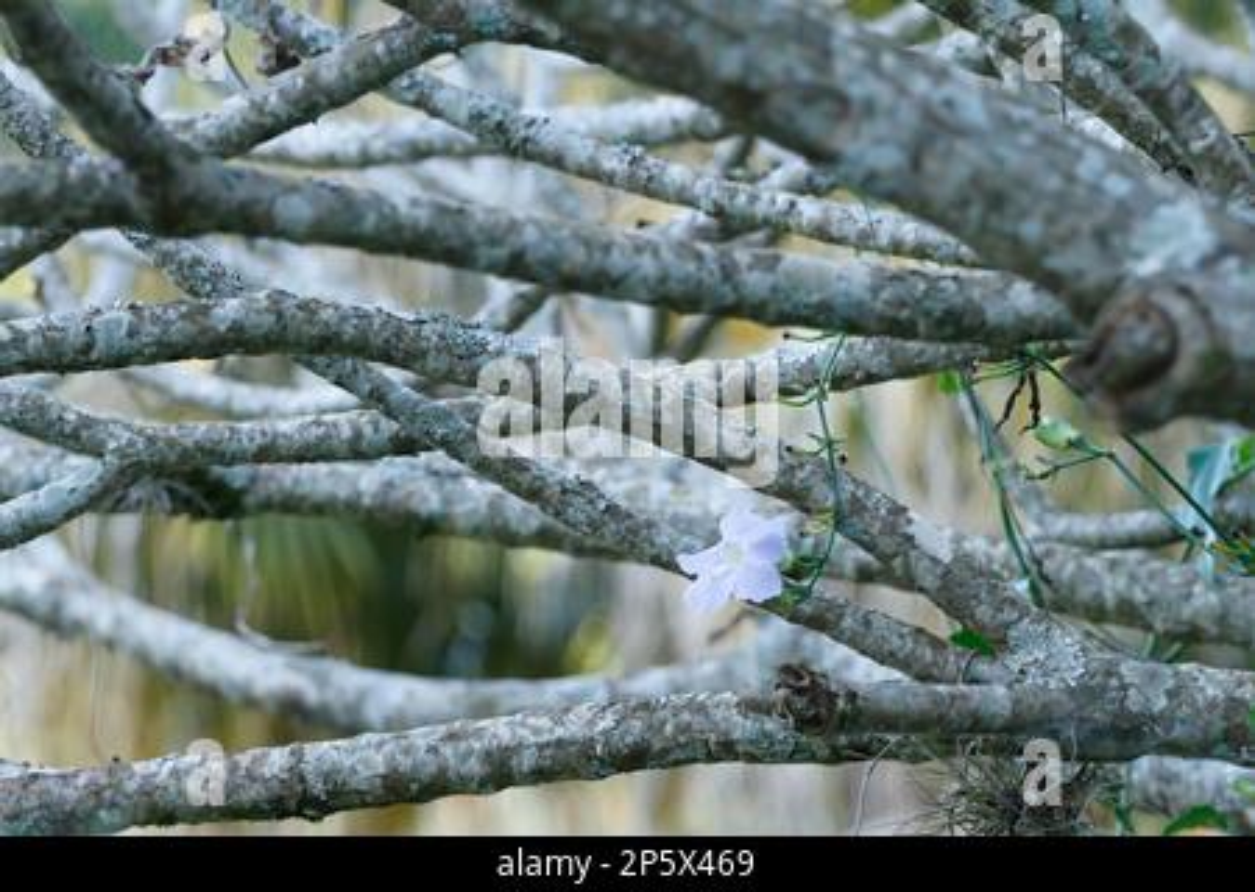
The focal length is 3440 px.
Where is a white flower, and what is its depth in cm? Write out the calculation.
Pixel: (740, 561)
Endpoints: (690, 600), (787, 522)
Span in pixels = √((787 − 690)² + (600 − 522)²) = 124 px
Actual span ≈ 7.0 cm
Depth = focal length × actual span ÷ span in pixels = 3440 × 7.0 ÷ 124 = 194.2 cm
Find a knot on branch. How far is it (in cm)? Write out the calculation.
Pixel: (1150, 355)
Endpoints: (1097, 405), (1203, 302)
Span in pixels = √((1203 − 1097)² + (405 − 302)²) = 148 px
Actual span ≈ 6.1 cm
Depth = focal length × actual span ÷ span in pixels = 3440 × 6.1 ÷ 148 = 141.8 cm
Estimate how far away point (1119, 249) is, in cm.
143.4
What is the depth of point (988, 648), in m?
2.034
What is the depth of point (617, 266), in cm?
150.6
